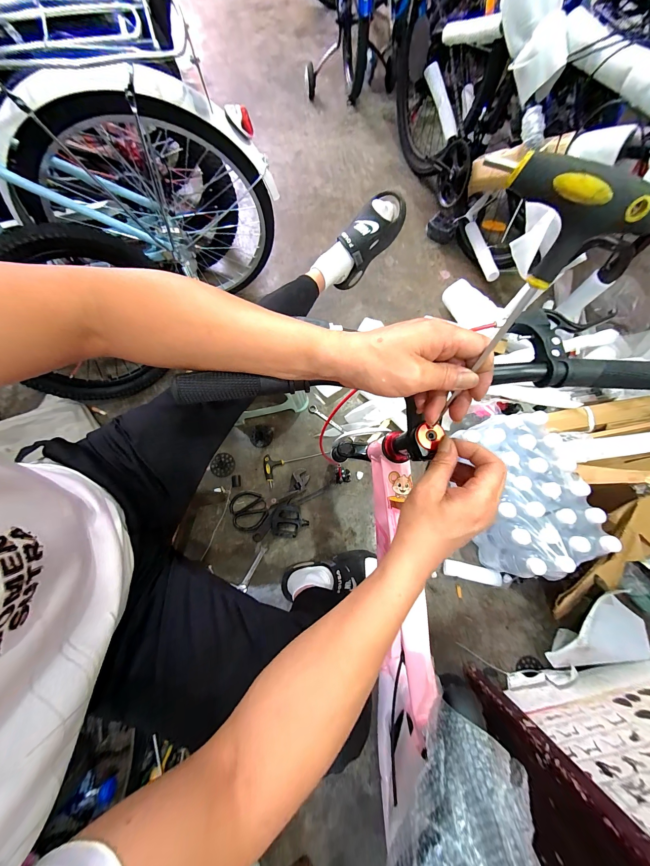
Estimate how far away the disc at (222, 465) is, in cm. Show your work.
Edges: (222, 452), (222, 478)
True size: about 8.0 cm
Size in pixels = 478 - 452 = 26 px
Focal length: about 280 px
Depth = focal length * true size / size in pixels = 280 * 8.0 / 26 = 86.2 cm
